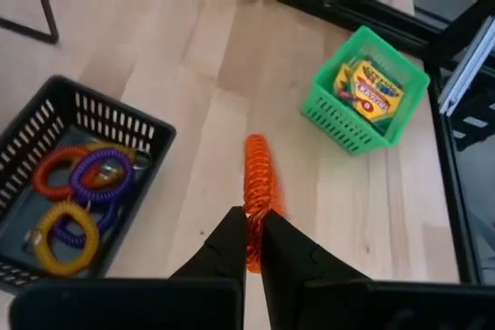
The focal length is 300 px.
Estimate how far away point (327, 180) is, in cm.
34.6
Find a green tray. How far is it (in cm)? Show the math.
Location: (338, 119)
Edge pixels: (325, 64), (405, 127)
Size in pixels = √((405 − 325)² + (127 − 64)²) = 102 px
True size ≈ 11.8 cm
Depth = focal length × true size / size in pixels = 300 × 11.8 / 102 = 34.7 cm
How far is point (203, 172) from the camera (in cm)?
30.5
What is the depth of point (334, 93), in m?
0.363
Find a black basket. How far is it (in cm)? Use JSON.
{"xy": [67, 108], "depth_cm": 26.5}
